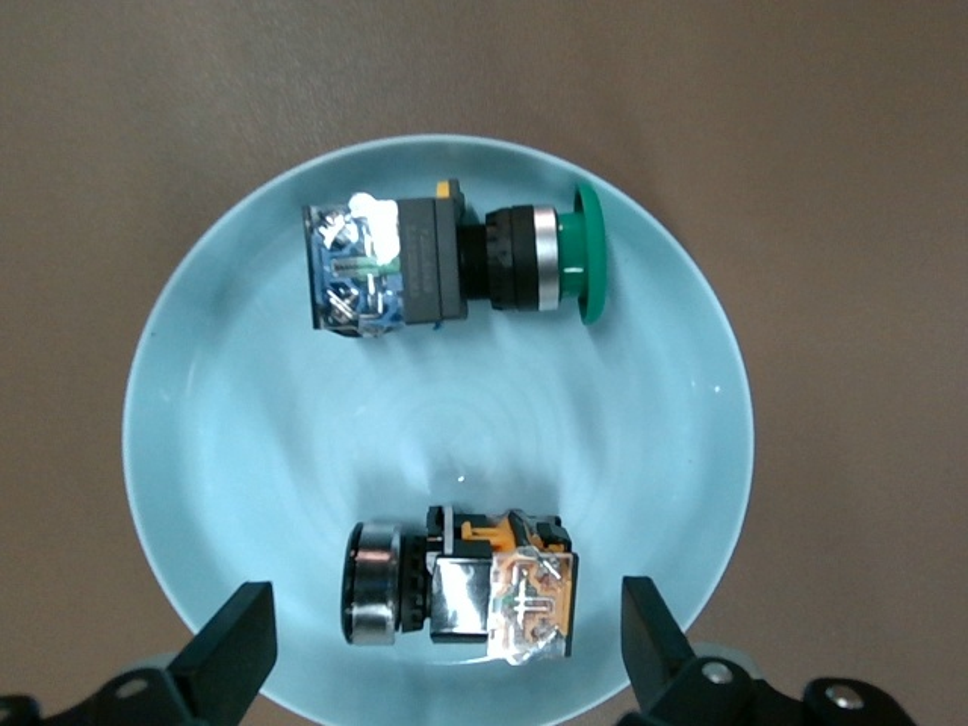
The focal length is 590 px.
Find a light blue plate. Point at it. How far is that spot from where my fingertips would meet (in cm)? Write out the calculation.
Where the fingertips would meet: pixel (452, 591), depth ≈ 16.4 cm
Light blue plate: pixel (277, 431), depth ≈ 18.7 cm
Forward = object depth - fingertip depth = 18.7 - 16.4 = 2.3 cm
Right of the fingertips ≈ -5.7 cm
Down from the fingertips ≈ -4.2 cm
Total distance = sqrt(forward^2 + right^2 + down^2) = sqrt(2.3^2 + (-5.7)^2 + (-4.2)^2) = 7.4 cm
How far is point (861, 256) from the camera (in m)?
0.186
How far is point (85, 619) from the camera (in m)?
0.197
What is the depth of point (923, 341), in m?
0.190
